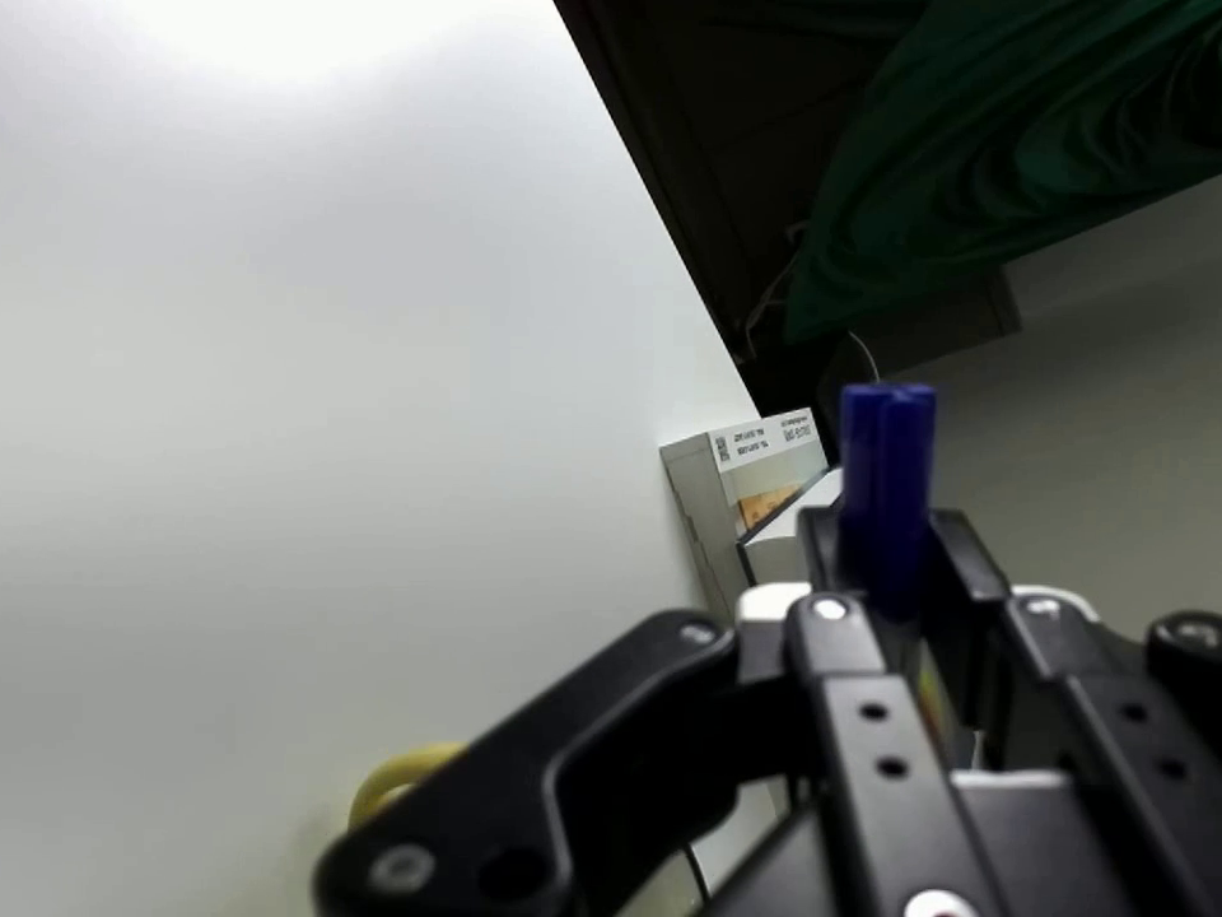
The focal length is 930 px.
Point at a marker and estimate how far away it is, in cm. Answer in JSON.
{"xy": [891, 478], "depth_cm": 15.0}
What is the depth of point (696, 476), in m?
0.555
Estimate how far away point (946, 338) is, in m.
3.074
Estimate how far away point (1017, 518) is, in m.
2.482
